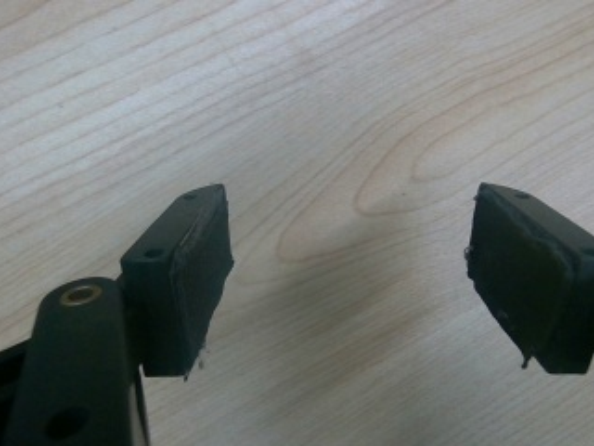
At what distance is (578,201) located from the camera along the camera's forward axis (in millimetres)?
130

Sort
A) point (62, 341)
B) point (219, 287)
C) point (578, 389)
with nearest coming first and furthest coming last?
point (62, 341)
point (219, 287)
point (578, 389)

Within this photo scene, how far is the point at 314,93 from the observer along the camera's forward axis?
0.446ft

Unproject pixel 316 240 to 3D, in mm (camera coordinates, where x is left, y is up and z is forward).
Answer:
(-7, -6, 132)

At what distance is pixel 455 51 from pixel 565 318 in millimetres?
101

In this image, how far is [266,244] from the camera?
132 mm

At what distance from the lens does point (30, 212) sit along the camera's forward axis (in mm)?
136

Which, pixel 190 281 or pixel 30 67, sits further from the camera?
pixel 30 67

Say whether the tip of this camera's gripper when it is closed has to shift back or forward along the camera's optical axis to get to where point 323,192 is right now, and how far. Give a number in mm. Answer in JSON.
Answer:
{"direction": "forward", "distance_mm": 26}

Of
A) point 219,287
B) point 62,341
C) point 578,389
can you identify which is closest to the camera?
point 62,341

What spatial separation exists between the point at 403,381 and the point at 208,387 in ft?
0.204

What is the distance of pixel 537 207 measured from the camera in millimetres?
85

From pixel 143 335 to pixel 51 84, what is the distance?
10.7cm

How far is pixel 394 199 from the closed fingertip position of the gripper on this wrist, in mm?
32

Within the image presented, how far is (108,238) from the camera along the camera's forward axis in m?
0.135

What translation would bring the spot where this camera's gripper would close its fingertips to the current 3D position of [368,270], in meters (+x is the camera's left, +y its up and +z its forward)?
(-0.012, -0.020, 0.023)

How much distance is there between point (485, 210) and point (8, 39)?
161 mm

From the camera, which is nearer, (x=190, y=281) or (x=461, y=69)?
(x=190, y=281)

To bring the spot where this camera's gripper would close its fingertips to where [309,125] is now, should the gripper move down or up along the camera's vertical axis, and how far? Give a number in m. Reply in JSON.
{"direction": "up", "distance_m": 0.028}

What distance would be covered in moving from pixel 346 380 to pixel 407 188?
0.065m

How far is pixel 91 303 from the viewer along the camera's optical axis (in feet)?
0.234

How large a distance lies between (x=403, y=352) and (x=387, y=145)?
0.068m

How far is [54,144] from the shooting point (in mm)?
138

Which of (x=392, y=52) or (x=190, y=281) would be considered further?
(x=392, y=52)

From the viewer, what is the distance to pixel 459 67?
0.441ft

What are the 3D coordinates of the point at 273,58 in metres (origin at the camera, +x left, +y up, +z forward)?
(0.008, 0.056, 0.137)

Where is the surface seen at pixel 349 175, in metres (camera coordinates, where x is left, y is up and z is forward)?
(-0.018, 0.016, 0.133)
